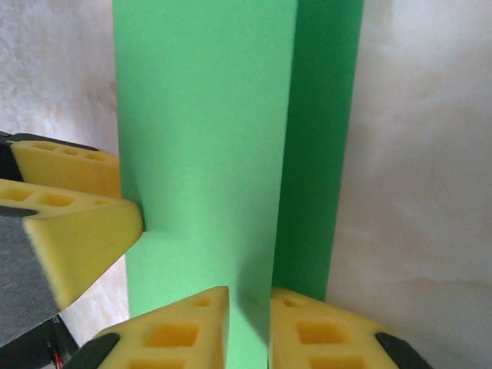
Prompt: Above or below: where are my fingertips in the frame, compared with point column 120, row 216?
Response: below

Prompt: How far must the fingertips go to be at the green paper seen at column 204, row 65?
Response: 7.2 centimetres

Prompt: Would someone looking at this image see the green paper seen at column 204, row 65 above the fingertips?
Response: yes

